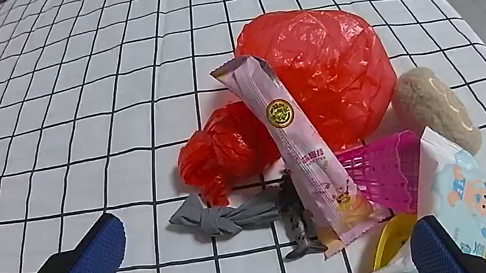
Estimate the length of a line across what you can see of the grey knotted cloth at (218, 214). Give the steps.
Real size: about 6.7 cm
Edge pixels: (171, 217), (279, 211)
Size in pixels = sqrt((279 - 171)^2 + (217 - 211)^2) = 108 px
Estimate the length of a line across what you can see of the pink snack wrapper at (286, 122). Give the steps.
Real size: about 12.6 cm
Edge pixels: (244, 56), (359, 236)
Size in pixels = sqrt((359 - 244)^2 + (236 - 56)^2) = 214 px
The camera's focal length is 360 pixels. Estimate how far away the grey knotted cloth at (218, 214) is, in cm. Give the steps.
Distance = focal length * real size / size in pixels = 360 * 6.7 / 108 = 22.3 cm
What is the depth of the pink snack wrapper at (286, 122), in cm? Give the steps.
Distance = focal length * real size / size in pixels = 360 * 12.6 / 214 = 21.2 cm
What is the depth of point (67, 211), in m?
0.231
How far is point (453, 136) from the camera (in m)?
0.199
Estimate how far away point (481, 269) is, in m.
0.073
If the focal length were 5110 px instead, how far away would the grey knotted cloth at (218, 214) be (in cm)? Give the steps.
Distance = focal length * real size / size in pixels = 5110 * 6.7 / 108 = 317.0 cm
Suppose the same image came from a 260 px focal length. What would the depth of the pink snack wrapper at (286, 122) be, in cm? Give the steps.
Distance = focal length * real size / size in pixels = 260 * 12.6 / 214 = 15.3 cm
